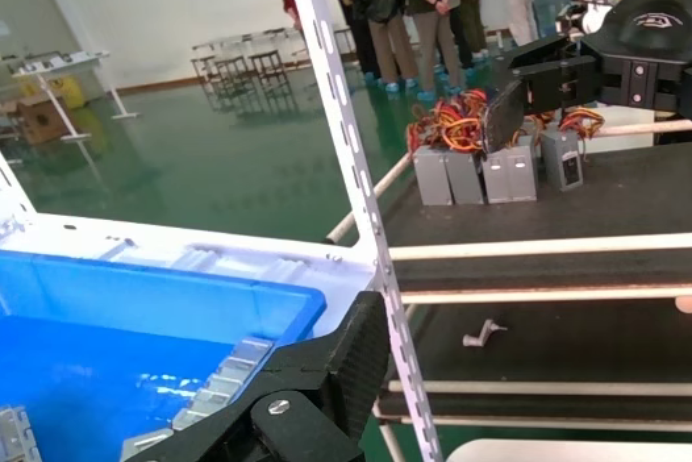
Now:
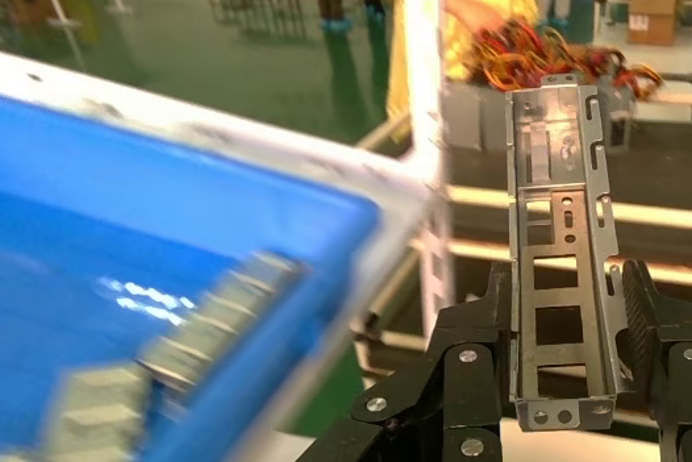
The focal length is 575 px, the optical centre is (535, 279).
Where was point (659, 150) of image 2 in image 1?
[607, 182]
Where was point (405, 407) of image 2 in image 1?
on the gripper
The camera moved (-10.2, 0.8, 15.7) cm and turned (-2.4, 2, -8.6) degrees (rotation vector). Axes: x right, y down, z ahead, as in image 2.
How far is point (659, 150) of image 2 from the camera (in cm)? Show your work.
Match in image 1: (607, 182)
Lens distortion: small
With the camera's turn undone = (607, 182) rotated by (2.4, -2, 8.6) degrees = (603, 168)
Disparity in x = 603 - 659 = -56 px
Pixels from centre = 603 - 535 = 68 px
Depth = (focal length * move right - pixels from centre * move ahead) / disparity = (575 * (-10.2) - 68 * 15.7) / (-56) = (-5865 - 1067.6) / (-56) = -6932.6 / (-56) = 123.8 cm
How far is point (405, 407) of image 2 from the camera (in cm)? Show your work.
Match in image 1: it moves with the camera, so can't triangulate
Depth by eye: about 10.7 cm
